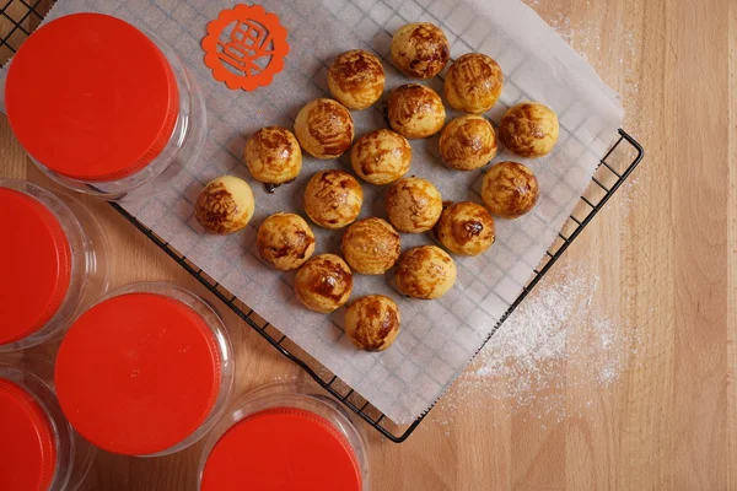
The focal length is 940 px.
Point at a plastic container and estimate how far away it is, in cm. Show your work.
Pixel: (145, 370)
Edges: (68, 417), (221, 323)
Size in the image = √((221 - 68)² + (417 - 323)²) = 180 px
Physical size ≈ 9.8 cm
Depth = focal length · physical size / size in the image = 940 · 9.8 / 180 = 51.2 cm
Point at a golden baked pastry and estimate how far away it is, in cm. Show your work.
Pixel: (381, 156)
Edges: (350, 162), (410, 151)
Size in the image = √((410 - 350)² + (162 - 151)²) = 61 px
Physical size ≈ 3.4 cm
Depth = focal length · physical size / size in the image = 940 · 3.4 / 61 = 52.4 cm
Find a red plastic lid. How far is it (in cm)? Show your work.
Pixel: (91, 97)
Edges: (15, 55), (168, 139)
Size in the image = √((168 - 15)² + (139 - 55)²) = 175 px
Physical size ≈ 9.4 cm
Depth = focal length · physical size / size in the image = 940 · 9.4 / 175 = 50.5 cm
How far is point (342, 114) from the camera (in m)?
0.53
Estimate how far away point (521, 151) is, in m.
0.54
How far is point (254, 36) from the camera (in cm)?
55.1
